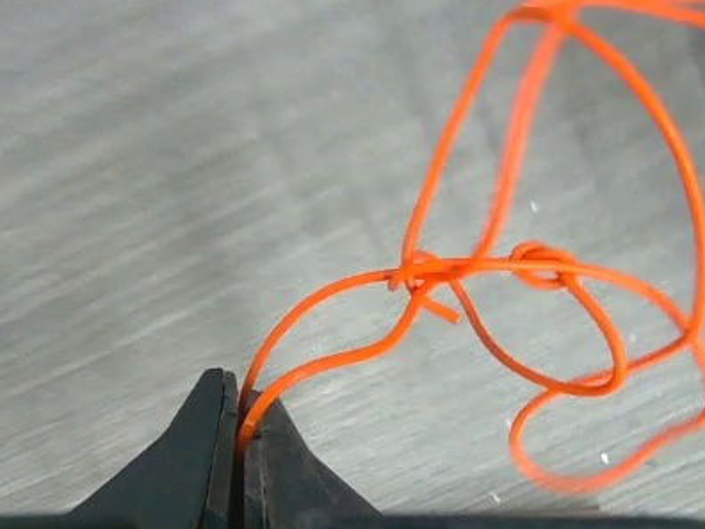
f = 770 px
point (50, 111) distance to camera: 8 inches.
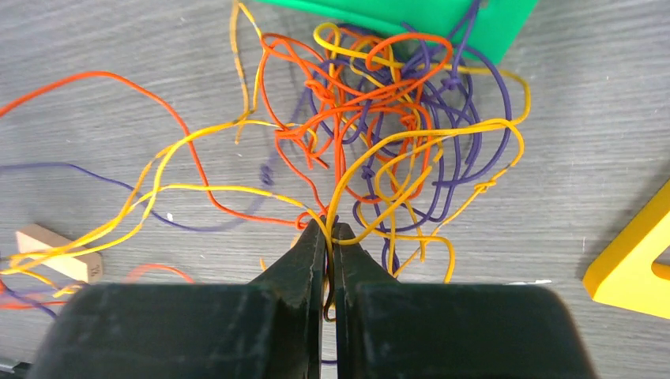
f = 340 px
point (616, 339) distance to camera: 7 inches.
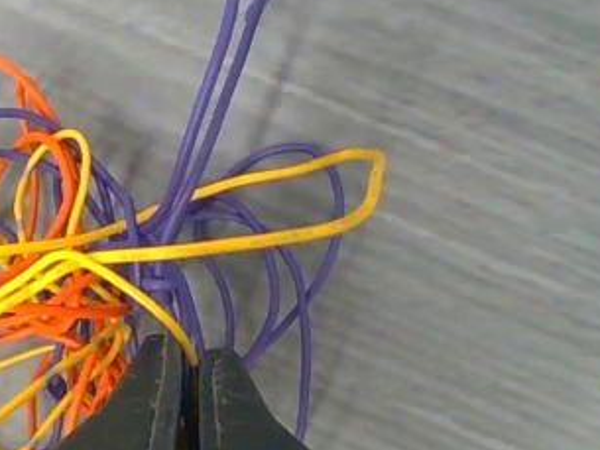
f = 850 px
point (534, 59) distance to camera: 7 inches.
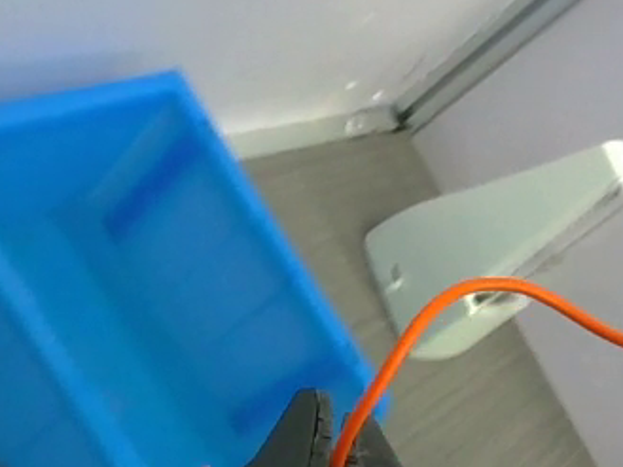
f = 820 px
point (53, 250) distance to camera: 18 inches.
